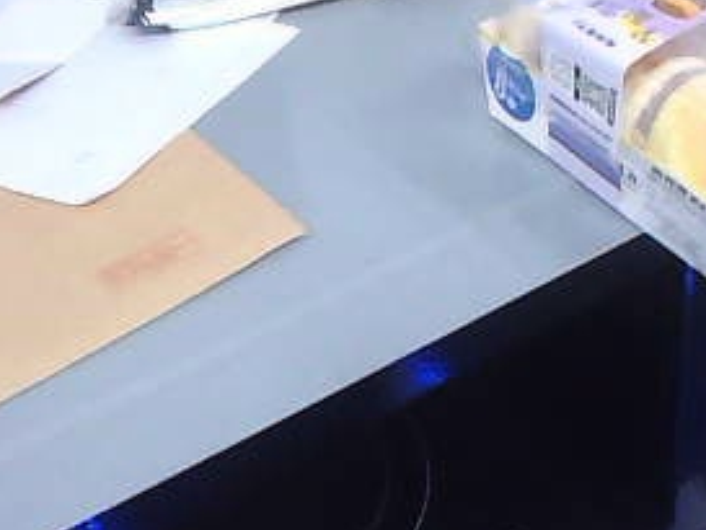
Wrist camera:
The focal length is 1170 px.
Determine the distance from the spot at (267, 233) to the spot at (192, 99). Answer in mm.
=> 95 mm.
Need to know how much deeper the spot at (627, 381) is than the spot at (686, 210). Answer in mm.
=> 155 mm.
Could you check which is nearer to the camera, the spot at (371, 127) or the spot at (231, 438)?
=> The spot at (231, 438).
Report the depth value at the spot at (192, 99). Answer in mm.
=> 491 mm.
